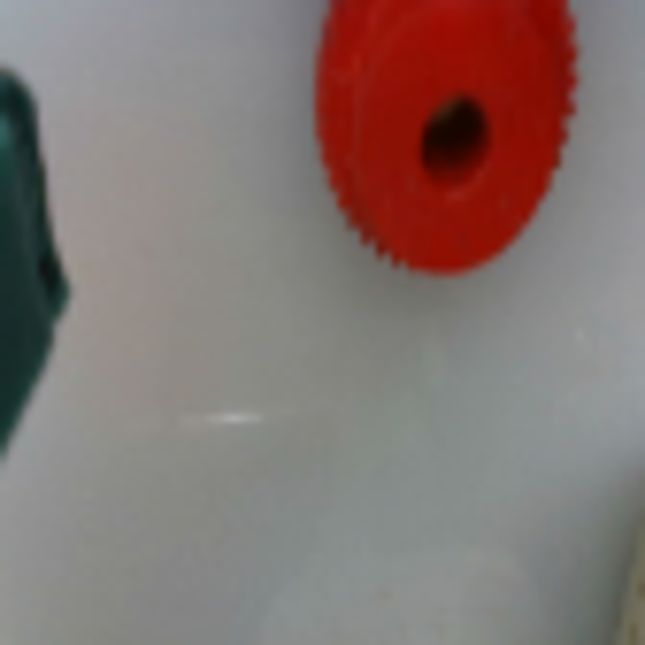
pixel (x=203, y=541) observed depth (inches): 11
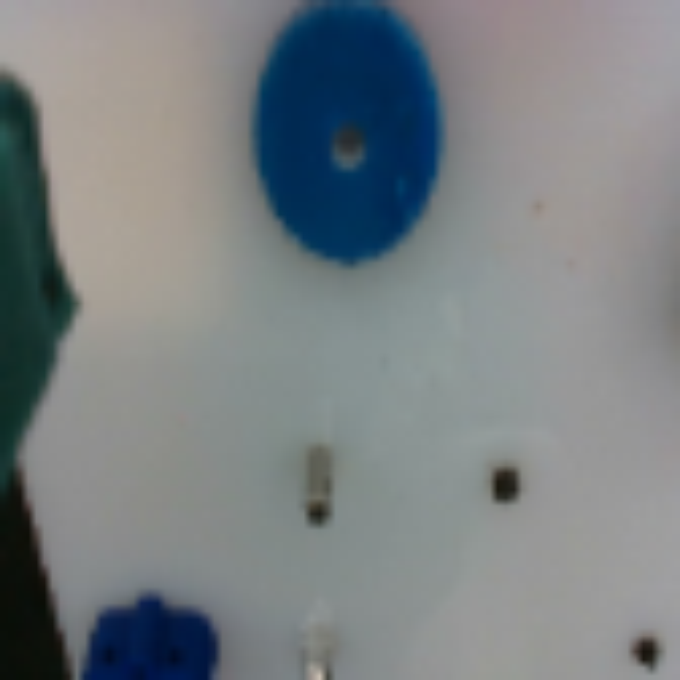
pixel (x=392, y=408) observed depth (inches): 14
